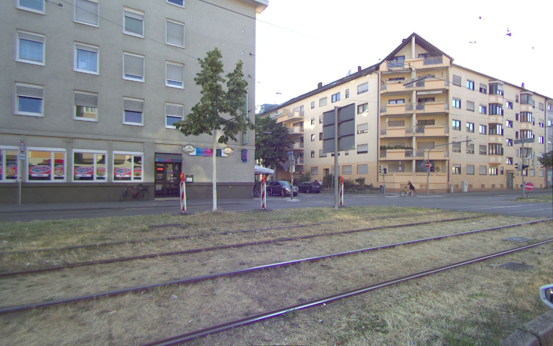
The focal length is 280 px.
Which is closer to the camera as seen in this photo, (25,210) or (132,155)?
(25,210)

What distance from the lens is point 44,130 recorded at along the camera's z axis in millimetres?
15626

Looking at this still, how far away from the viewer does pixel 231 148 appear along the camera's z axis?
21323mm

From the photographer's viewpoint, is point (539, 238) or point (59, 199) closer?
point (539, 238)

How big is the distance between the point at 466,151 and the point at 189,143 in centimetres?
3680

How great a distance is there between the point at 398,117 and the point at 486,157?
15282 millimetres

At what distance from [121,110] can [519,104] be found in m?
56.6

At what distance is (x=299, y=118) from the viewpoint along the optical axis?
5290 centimetres

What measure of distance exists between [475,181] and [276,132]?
30.1 meters

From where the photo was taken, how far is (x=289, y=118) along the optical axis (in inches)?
2139

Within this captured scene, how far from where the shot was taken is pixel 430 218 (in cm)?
935

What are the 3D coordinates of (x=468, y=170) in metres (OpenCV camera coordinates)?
(25.91, -0.58, 38.74)

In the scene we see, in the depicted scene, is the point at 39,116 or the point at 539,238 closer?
the point at 539,238

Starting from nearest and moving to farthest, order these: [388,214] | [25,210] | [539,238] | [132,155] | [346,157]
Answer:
[539,238] < [388,214] < [25,210] < [132,155] < [346,157]

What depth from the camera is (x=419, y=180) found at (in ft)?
115

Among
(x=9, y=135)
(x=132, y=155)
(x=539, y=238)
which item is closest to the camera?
(x=539, y=238)

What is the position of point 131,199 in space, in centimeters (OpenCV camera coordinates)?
(-901, 144, 1741)

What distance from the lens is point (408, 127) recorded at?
35.3 meters

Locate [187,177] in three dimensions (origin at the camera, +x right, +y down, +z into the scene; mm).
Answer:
(-6299, 181, 19698)

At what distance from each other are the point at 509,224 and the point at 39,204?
19752 millimetres

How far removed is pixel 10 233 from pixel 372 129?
38.0 metres

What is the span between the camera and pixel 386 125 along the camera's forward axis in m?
35.7

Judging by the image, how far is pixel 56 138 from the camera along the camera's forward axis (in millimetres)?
15991
